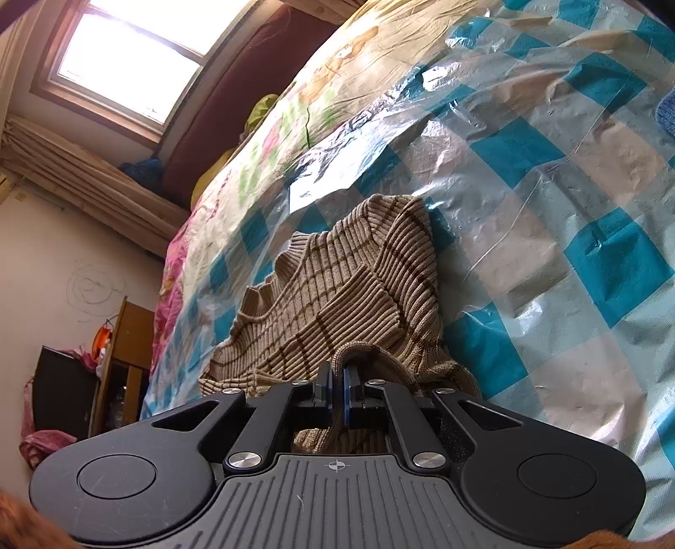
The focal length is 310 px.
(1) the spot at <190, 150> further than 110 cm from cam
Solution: Yes
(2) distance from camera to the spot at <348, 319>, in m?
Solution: 0.236 m
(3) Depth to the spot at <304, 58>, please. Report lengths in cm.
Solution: 145.3 cm
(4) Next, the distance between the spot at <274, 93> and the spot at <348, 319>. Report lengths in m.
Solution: 1.858 m
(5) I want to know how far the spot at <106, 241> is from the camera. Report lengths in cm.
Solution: 196.5 cm
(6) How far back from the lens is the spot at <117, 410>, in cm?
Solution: 111.4 cm
